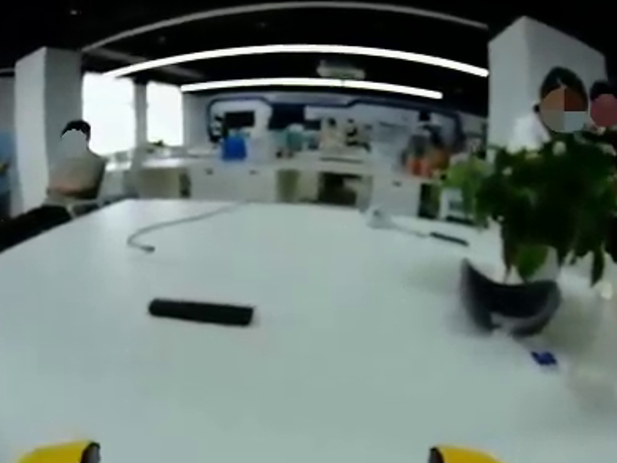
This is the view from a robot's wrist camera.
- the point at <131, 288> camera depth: 20 inches
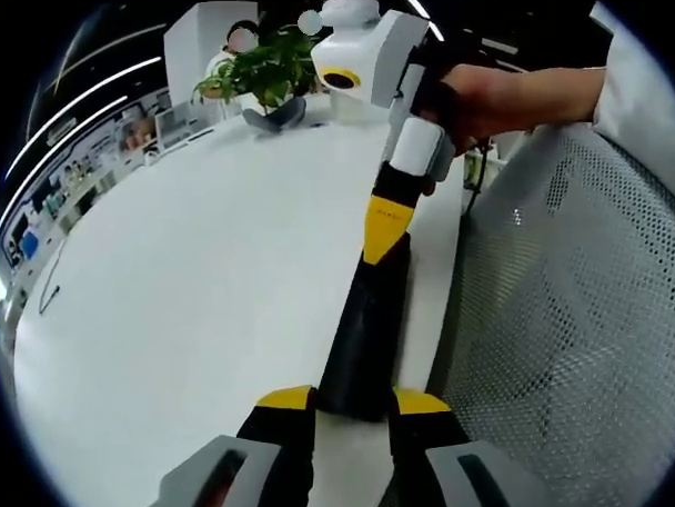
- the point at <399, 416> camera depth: 3 inches
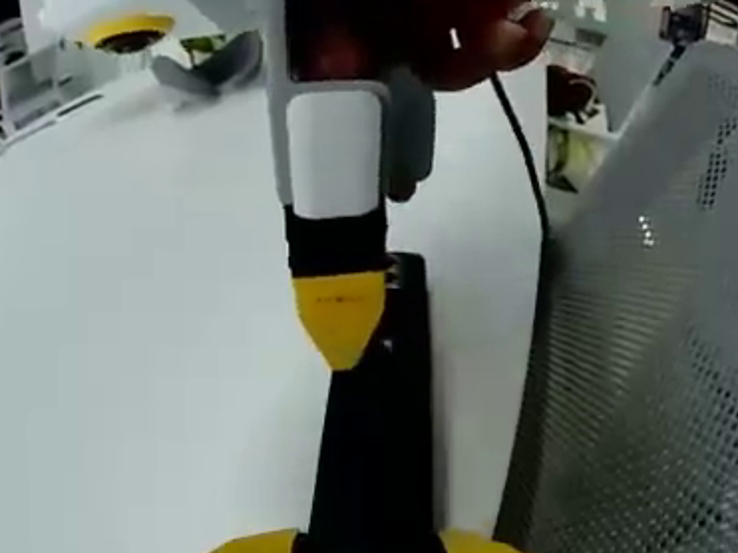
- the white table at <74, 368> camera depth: 7 inches
